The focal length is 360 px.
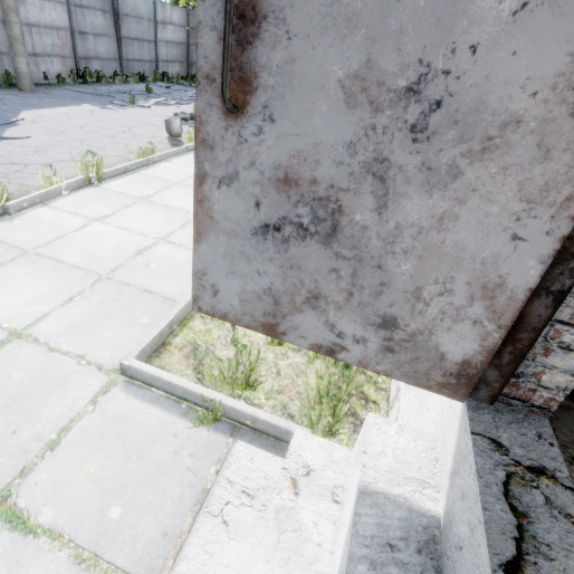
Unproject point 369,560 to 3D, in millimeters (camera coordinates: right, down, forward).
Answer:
(259, 871, 1205)

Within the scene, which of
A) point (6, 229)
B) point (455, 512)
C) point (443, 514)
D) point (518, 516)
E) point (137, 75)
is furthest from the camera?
point (137, 75)

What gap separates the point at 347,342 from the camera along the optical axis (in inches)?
56.5

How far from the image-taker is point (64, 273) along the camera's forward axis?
364 cm

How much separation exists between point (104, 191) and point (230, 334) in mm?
3826

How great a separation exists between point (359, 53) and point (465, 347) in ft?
3.30

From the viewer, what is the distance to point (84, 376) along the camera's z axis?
2.65 m

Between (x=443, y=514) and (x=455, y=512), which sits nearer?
(x=455, y=512)

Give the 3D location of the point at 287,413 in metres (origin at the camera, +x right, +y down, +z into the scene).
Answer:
(0.00, 0.93, 2.68)

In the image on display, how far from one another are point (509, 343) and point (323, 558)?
3.54 feet

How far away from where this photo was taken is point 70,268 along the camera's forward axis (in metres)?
3.72

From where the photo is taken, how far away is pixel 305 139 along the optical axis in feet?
3.58

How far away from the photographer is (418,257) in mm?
1177

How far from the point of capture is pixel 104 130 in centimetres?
869

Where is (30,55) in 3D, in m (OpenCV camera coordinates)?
(-9.79, -8.85, 12.78)

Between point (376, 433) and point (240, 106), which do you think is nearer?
point (240, 106)

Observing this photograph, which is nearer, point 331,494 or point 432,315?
point 432,315

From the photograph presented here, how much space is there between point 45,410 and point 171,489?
105 centimetres

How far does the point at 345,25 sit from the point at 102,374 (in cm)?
272

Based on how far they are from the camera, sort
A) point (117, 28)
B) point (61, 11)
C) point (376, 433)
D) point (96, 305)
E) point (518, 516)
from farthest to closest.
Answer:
point (117, 28) > point (61, 11) > point (96, 305) > point (376, 433) > point (518, 516)

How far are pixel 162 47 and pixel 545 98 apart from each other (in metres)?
24.0

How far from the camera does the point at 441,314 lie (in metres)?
1.25

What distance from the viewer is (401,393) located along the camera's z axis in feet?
8.49
